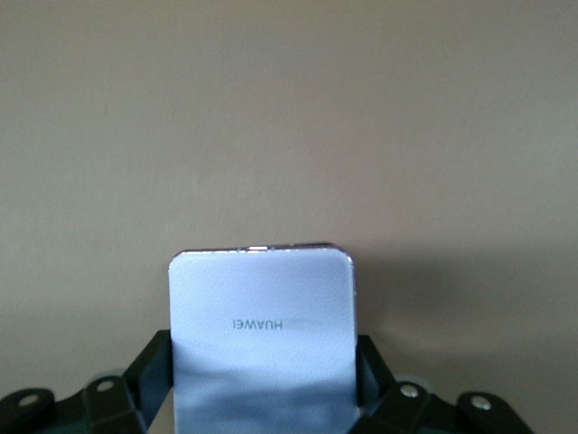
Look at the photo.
The distance between the lens and the spot at [518, 17] is 6.4 inches.
The phone seen at [263, 316] appears at a camera distance of 5.3 inches.
Judging by eye, the spot at [505, 128] is 6.3 inches from the camera.
Of the spot at [491, 386] and the spot at [248, 388], nearest the camera position is the spot at [248, 388].
From the viewpoint of this photo, the spot at [125, 15] is 7.0 inches away.
